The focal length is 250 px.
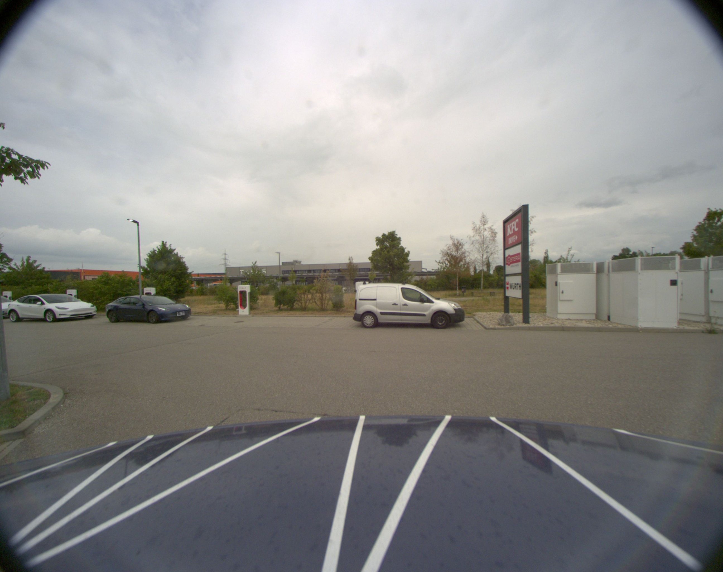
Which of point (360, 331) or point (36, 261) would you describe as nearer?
point (360, 331)

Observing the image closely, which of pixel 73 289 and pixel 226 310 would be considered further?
pixel 73 289

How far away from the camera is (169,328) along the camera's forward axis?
1216 cm

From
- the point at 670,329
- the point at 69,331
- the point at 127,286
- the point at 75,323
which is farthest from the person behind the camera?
the point at 127,286

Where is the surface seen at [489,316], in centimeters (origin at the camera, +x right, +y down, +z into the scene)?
(622, 133, 1246)

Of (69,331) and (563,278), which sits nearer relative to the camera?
(563,278)

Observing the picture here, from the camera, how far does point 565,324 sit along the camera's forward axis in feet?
32.2

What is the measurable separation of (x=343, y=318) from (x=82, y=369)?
9183mm

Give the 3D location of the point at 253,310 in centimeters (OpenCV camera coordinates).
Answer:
(-746, 149, 1730)

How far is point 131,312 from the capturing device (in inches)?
523

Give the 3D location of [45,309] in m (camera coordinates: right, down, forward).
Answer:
(-18.52, 1.18, 14.82)

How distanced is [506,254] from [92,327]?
20460 millimetres

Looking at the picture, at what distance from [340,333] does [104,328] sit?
1208 centimetres

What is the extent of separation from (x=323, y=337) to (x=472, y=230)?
2665cm

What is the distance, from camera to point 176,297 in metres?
22.9

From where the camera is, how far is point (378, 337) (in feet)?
29.3

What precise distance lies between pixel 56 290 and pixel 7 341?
1795 centimetres

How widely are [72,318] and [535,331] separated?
2391cm

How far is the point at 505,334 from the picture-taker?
8.80 metres

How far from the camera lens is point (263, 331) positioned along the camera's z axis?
10.4 metres

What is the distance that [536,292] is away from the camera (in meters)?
28.2

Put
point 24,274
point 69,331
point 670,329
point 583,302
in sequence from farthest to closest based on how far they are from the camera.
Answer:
point 24,274 → point 69,331 → point 583,302 → point 670,329

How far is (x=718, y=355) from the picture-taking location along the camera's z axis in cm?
576
